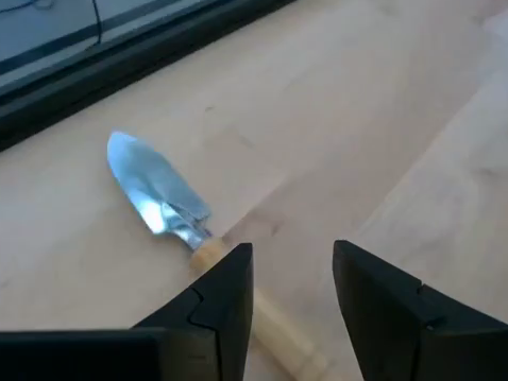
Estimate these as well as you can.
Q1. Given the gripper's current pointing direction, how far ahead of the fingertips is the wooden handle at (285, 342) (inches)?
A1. About 0.7 in, forward only.

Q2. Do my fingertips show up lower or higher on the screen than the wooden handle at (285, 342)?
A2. In the picture, the fingertips appear higher than the wooden handle at (285, 342).

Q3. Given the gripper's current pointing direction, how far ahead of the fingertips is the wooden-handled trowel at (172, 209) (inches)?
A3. About 2.3 in, forward only.

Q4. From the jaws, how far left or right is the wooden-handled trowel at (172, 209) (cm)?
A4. Just about 5.3 cm to the left.

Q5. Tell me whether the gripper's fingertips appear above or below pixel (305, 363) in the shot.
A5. The gripper's fingertips appear above pixel (305, 363) in the shot.

